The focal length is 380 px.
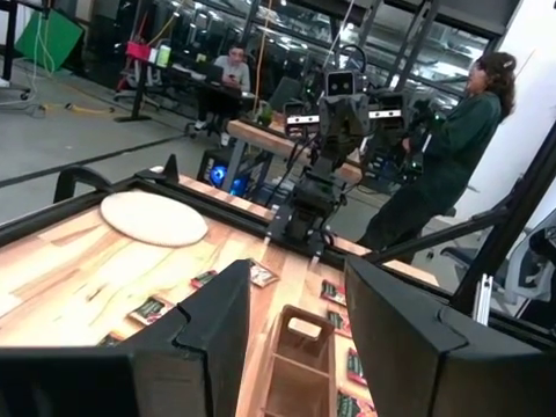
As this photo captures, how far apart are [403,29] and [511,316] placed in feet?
11.93

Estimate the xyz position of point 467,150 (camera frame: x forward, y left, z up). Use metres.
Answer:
(2.025, -1.008, 0.311)

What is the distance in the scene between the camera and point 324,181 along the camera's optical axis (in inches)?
29.64

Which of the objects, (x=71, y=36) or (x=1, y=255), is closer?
(x=1, y=255)

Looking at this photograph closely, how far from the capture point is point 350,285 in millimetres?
100

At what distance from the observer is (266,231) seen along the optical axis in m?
0.80

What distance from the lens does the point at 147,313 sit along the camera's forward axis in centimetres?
46.0

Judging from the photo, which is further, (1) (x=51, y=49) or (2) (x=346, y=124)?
(1) (x=51, y=49)

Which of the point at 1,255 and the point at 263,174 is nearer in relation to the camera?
the point at 1,255

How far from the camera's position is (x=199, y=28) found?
419.9cm

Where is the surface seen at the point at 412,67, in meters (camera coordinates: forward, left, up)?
(3.780, -1.343, 1.403)

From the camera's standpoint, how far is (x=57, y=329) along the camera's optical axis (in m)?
0.39

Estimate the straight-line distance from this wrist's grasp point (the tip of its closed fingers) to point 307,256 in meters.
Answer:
0.68

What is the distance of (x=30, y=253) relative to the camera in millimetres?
487

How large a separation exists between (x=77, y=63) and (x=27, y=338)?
5248 millimetres

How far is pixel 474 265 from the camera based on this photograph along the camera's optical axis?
2.526ft

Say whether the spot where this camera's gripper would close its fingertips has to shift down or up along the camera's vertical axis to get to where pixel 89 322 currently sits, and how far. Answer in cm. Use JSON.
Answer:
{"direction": "down", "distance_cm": 11.0}

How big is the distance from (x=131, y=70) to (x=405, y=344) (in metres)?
5.01

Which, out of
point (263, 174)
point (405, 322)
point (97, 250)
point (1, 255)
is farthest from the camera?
point (263, 174)

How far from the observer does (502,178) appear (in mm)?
3665

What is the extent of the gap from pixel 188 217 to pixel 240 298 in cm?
68.3

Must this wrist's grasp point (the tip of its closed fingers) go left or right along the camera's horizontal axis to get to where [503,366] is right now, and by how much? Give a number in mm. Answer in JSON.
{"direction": "right", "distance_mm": 21}

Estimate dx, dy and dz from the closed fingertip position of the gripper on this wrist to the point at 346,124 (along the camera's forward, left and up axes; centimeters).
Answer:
(44.1, -9.3, 14.2)

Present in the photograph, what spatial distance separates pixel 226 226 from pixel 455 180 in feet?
5.55

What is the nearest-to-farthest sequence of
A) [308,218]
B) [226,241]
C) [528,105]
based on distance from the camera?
[226,241]
[308,218]
[528,105]

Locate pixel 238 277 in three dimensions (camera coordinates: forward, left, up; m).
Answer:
(0.091, 0.010, -0.017)

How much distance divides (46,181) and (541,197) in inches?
103.34
